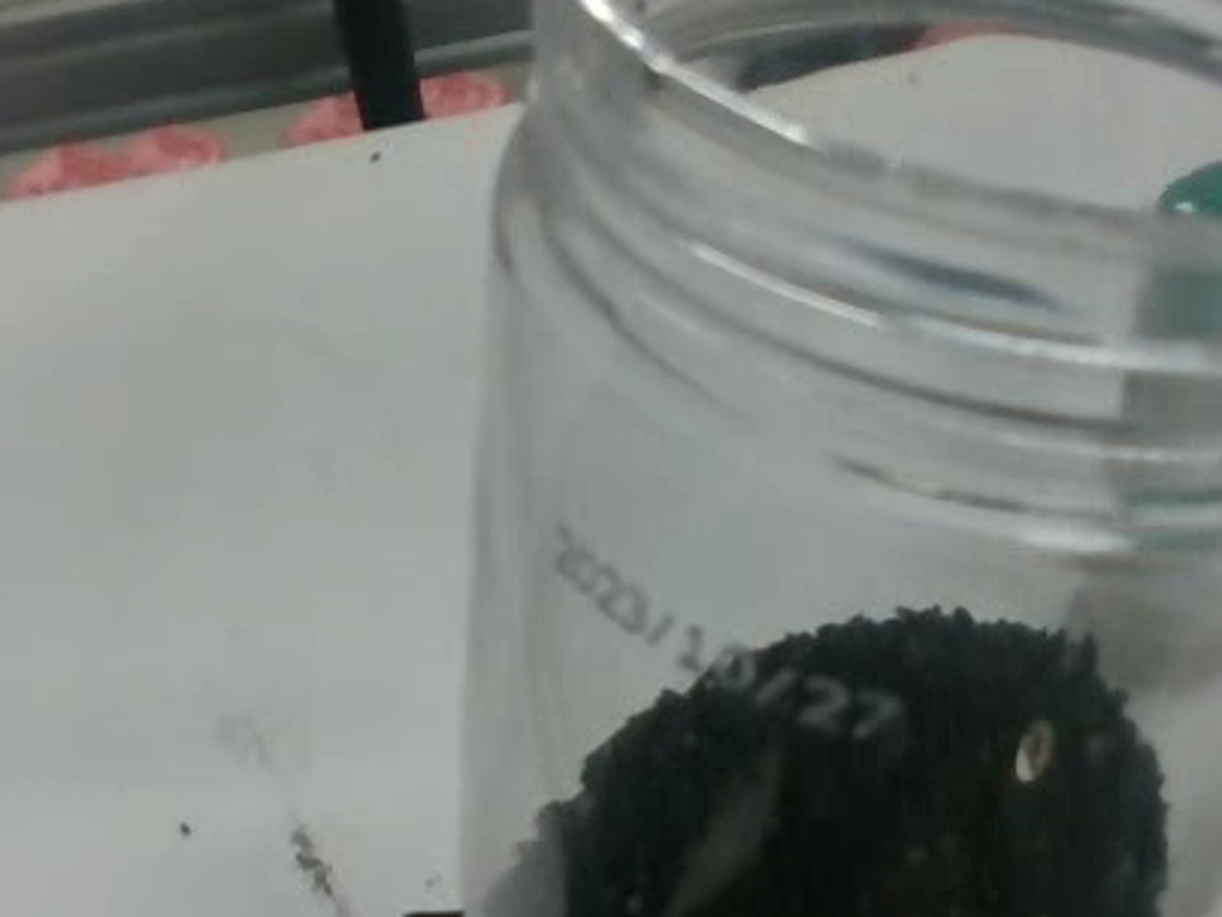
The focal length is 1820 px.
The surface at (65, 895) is 0.0cm above the work surface.
